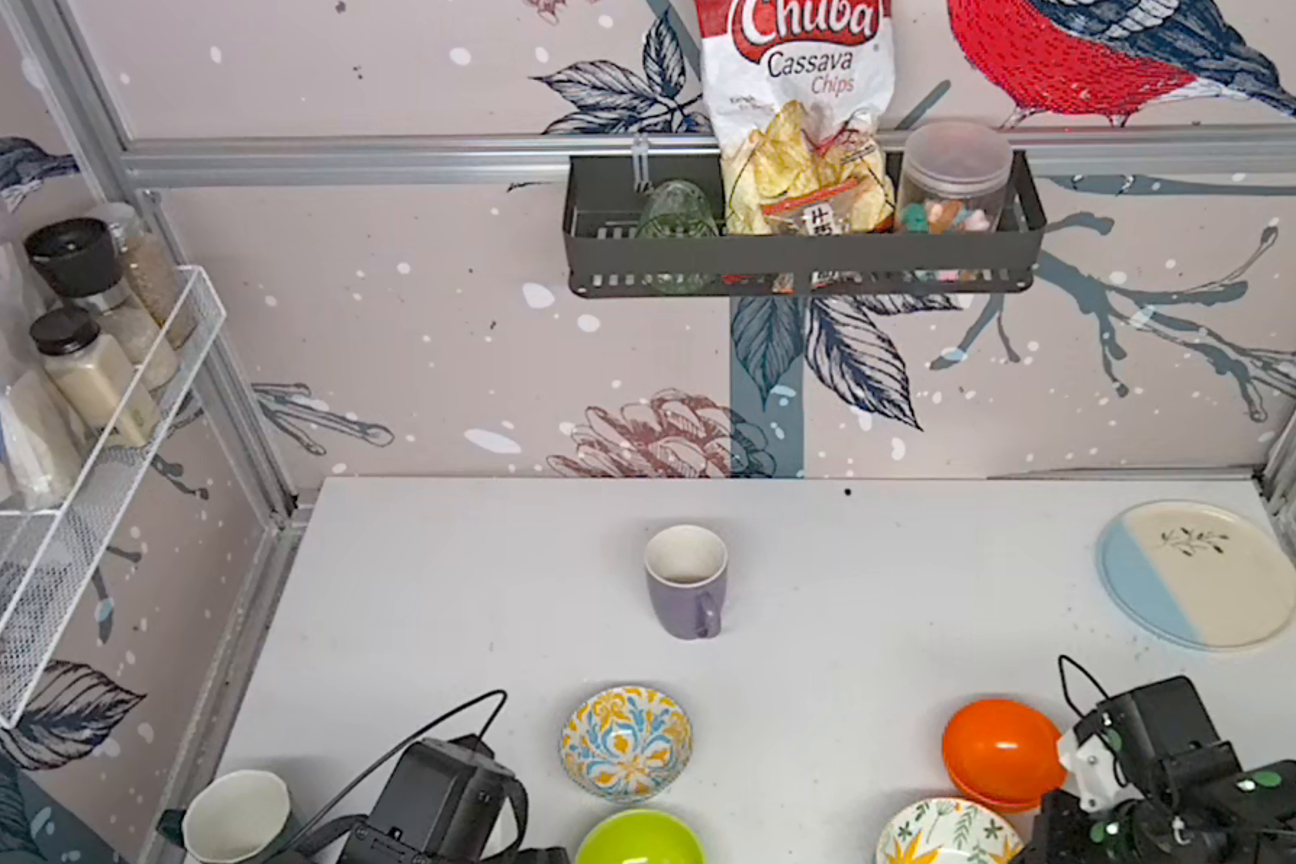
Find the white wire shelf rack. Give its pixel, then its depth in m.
(7, 563), 0.757 m
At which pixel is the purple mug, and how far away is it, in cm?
(686, 564), 110.1 cm
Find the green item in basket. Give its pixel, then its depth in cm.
(663, 218), 93.4 cm
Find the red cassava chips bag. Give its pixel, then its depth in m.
(796, 19), 0.804 m
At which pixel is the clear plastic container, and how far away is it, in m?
(956, 170), 0.830 m
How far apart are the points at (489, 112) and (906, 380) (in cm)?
53.0
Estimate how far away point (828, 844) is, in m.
0.951
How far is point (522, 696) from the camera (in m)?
1.072
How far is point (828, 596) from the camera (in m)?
1.118
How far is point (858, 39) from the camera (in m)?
0.840
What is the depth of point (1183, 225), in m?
1.058
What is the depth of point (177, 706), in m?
1.106
